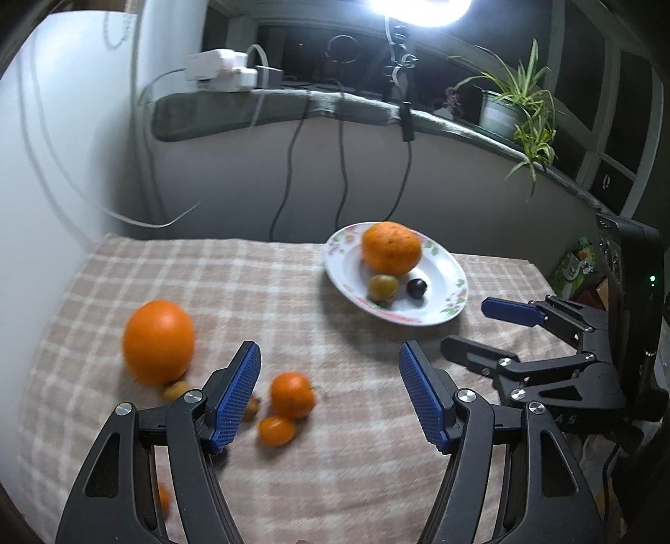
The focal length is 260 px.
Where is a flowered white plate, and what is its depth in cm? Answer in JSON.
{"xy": [448, 275], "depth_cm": 30.5}
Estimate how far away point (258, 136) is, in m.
0.364
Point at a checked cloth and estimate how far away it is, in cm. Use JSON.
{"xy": [292, 293], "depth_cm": 28.0}
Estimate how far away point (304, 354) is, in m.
0.227
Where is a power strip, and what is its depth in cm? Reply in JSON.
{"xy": [220, 70], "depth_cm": 26.0}
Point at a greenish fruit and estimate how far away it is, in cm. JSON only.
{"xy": [382, 286], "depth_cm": 26.4}
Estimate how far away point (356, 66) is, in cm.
40.1
